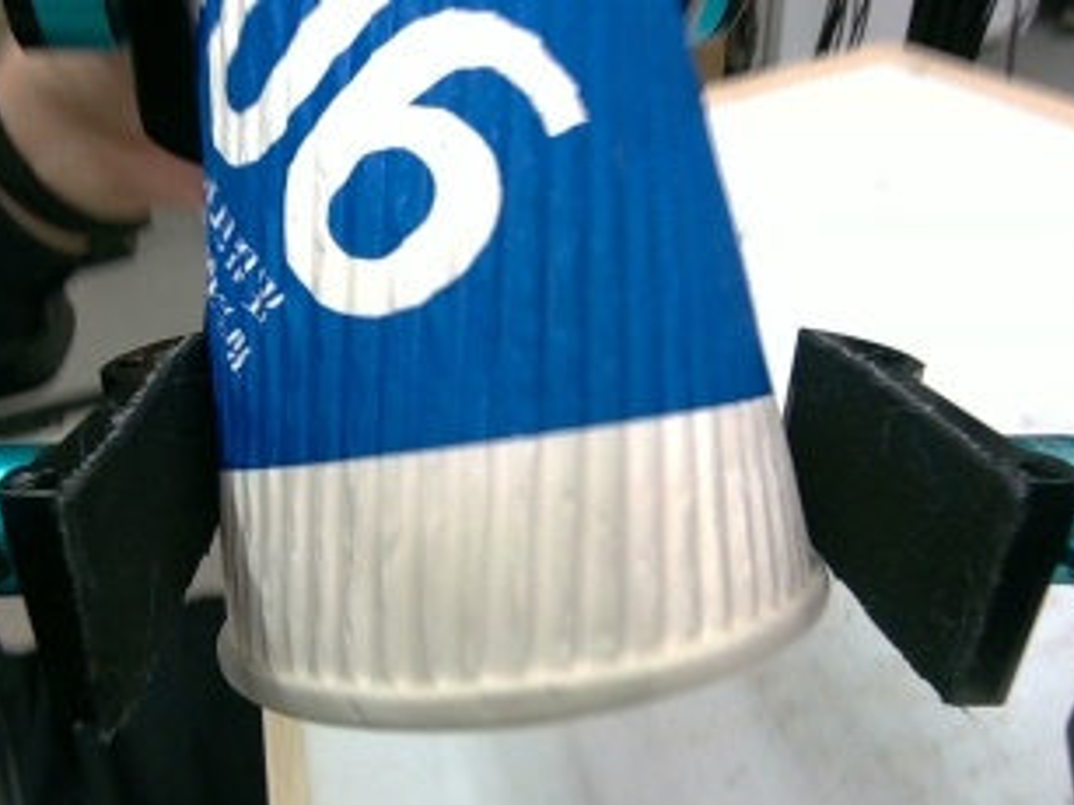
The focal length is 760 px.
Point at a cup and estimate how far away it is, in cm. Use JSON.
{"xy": [488, 351], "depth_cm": 7.4}
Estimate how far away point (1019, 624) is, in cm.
7.3
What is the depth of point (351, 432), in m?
0.08
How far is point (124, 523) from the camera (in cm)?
7.7
